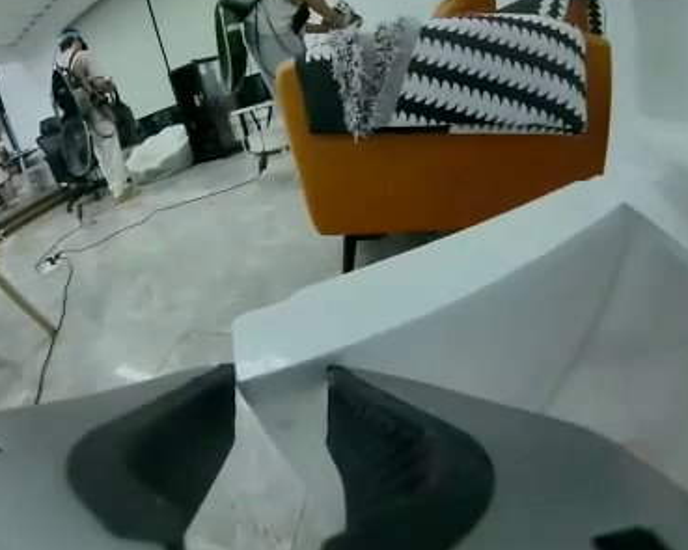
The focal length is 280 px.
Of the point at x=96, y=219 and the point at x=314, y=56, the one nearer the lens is the point at x=314, y=56.
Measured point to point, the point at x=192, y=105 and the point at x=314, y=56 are 2.8 m apart.
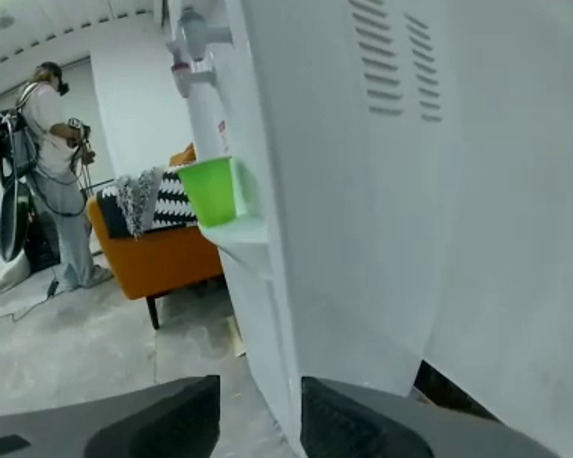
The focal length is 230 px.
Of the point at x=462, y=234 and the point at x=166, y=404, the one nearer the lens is the point at x=166, y=404.
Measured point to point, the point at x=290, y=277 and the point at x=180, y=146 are 3.1 m apart.
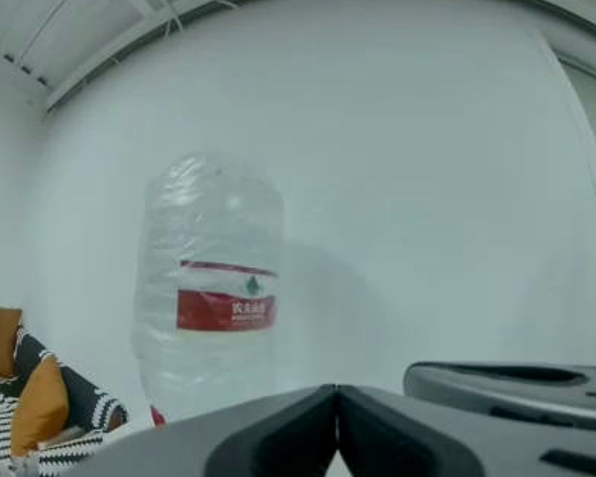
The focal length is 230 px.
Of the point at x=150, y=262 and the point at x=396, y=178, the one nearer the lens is the point at x=150, y=262.
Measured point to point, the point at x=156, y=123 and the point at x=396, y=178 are 1.0 m apart.
